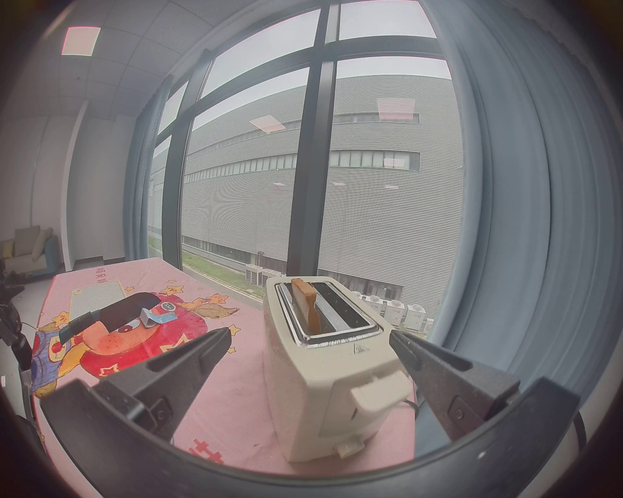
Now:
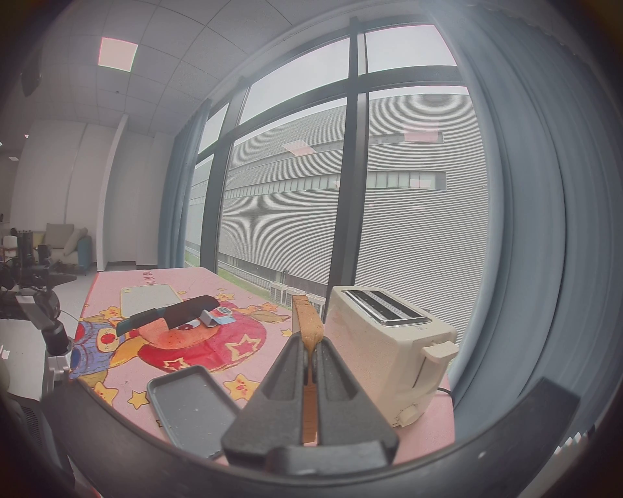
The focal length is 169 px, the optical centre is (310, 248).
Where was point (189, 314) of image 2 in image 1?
[129, 313]
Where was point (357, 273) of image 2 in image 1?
[320, 254]
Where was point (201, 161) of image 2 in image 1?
[162, 142]
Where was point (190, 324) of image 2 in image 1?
[130, 325]
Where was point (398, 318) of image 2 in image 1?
[331, 331]
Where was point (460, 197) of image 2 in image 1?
[433, 173]
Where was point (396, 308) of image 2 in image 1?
[335, 312]
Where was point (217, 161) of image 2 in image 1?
[176, 141]
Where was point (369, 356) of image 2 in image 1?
[284, 386]
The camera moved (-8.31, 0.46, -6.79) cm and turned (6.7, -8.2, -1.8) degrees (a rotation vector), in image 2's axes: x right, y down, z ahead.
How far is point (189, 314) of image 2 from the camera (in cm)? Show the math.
In image 1: (129, 313)
Lens distortion: too large to triangulate
Depth by eye: about 35.8 cm
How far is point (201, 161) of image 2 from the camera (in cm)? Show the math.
In image 1: (162, 142)
Lens distortion: too large to triangulate
Depth by eye: about 195.0 cm
